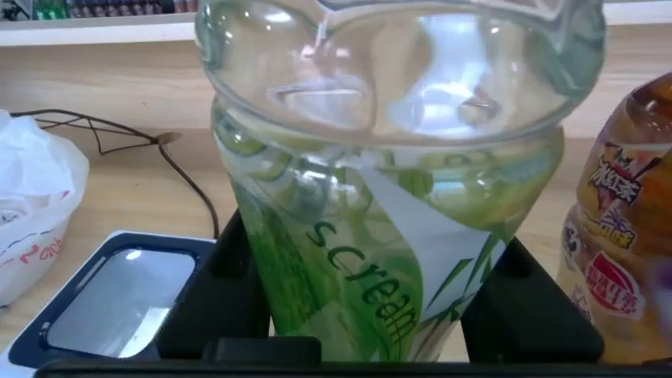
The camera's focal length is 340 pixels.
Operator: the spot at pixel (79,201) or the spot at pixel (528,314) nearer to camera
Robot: the spot at pixel (528,314)
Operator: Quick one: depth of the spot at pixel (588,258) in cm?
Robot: 11.1 centimeters
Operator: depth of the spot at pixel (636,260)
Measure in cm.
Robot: 9.5 centimeters
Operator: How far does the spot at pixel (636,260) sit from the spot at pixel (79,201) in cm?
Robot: 36.8 centimeters
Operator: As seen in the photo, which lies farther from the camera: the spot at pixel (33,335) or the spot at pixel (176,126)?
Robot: the spot at pixel (176,126)
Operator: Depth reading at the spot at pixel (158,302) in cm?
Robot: 19.4 centimeters
